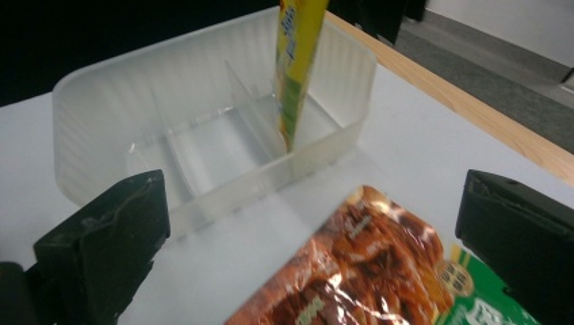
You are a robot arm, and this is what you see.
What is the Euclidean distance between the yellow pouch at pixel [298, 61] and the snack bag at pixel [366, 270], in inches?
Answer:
That's roughly 5.8in.
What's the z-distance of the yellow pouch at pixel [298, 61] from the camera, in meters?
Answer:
The depth is 0.180m.
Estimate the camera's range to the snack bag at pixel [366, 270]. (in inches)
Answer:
Close to 8.1in.
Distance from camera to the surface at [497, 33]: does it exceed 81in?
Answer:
No
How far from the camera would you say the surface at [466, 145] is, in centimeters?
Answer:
Somewhere near 28.3cm.
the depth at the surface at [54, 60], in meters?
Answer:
Close to 1.017m.
